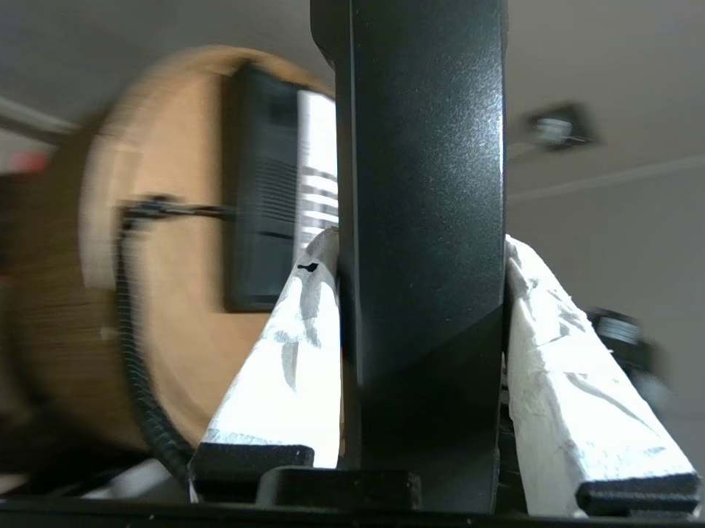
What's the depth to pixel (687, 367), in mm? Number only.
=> 892
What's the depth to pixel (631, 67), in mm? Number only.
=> 686
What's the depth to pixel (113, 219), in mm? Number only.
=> 351
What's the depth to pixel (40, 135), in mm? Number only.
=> 790
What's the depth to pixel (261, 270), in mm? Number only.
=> 406
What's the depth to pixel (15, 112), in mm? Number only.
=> 732
